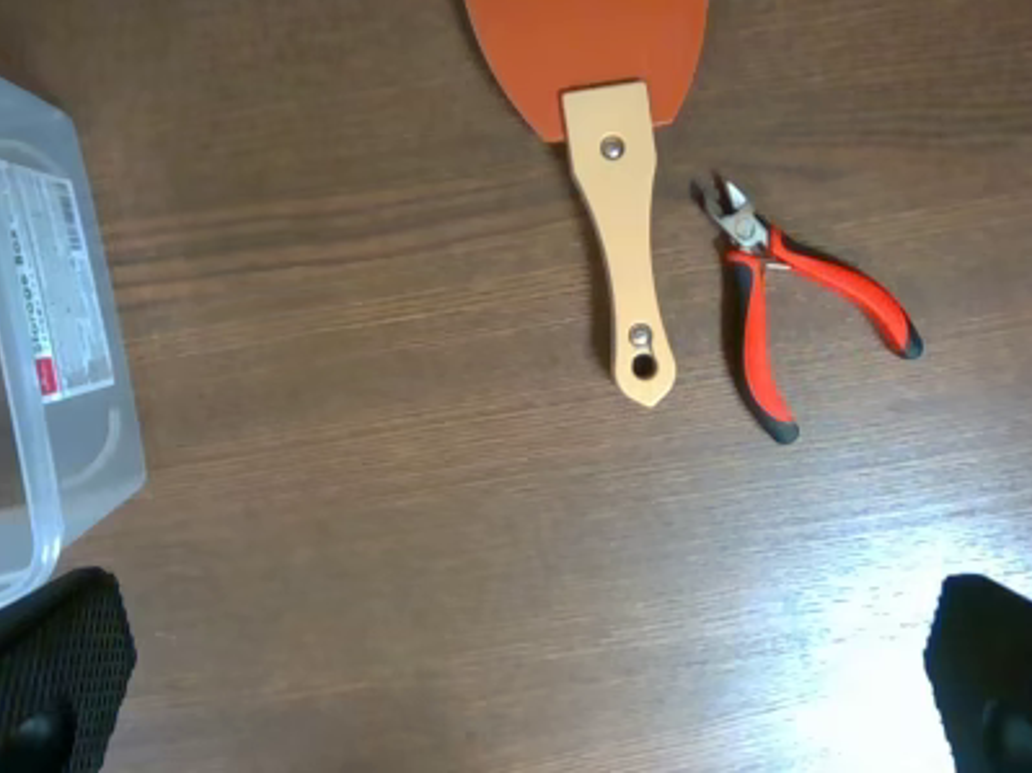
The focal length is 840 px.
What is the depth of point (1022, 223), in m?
0.357
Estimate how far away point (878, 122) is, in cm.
35.4
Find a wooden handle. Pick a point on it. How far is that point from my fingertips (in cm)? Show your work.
Where the fingertips would meet: at (518, 613), depth ≈ 9.5 cm
Wooden handle: at (606, 117), depth ≈ 33.6 cm
Ahead = object depth - fingertip depth = 33.6 - 9.5 = 24.1 cm
Right of the fingertips ≈ 3.5 cm
Down from the fingertips ≈ -11.0 cm
Distance = √(ahead² + right² + down²) = √(24.1² + 3.5² + (-11.0)²) = 26.7 cm
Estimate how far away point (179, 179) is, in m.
0.350
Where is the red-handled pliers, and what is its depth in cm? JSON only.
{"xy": [761, 241], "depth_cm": 34.6}
